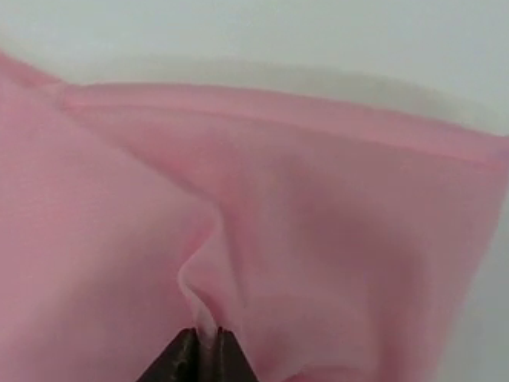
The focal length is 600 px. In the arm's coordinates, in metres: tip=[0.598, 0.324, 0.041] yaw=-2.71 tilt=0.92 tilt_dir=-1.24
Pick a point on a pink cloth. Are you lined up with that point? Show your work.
Pink cloth: pixel (206, 307)
Going straight down, the gripper lands at: (202, 340)
Gap right in the picture ≈ 0.001 m
Gap up in the picture ≈ 0.009 m
Picture right, in the arm's axes = (cos(yaw), sin(yaw)) = (cos(-2.71), sin(-2.71)) = (-0.908, -0.418)
Picture up, in the arm's axes = (-sin(yaw), cos(yaw)) = (0.418, -0.908)
Move = gap right × picture right + gap up × picture up = 0.001 × (-0.908, -0.418) + 0.009 × (0.418, -0.908) = (0.003, -0.009) m
Target = tip + move = (0.598, 0.324) + (0.003, -0.009) = (0.601, 0.315) m
Distance to move = √(0.003² + (-0.009)²) = 0.009 m
Lined up (within 0.02 m)? 0.009 < 0.02, so yes
